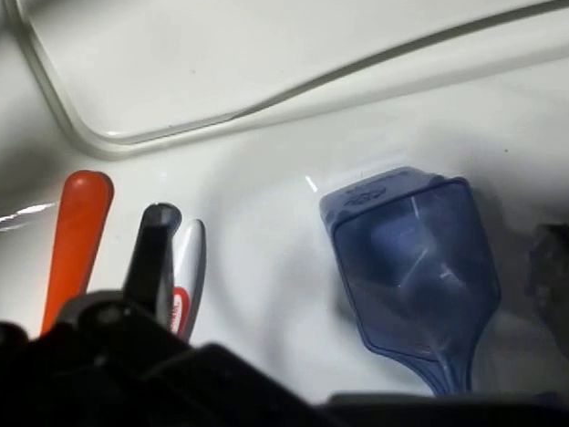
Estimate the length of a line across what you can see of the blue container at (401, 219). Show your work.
Real size ≈ 6.9 cm
Edges: (352, 305), (493, 260)
Apparent size = sqrt((493 - 352)^2 + (305 - 260)^2) = 148 px
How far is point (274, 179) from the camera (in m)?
0.35
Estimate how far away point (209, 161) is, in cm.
35.4
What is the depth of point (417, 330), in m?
0.32
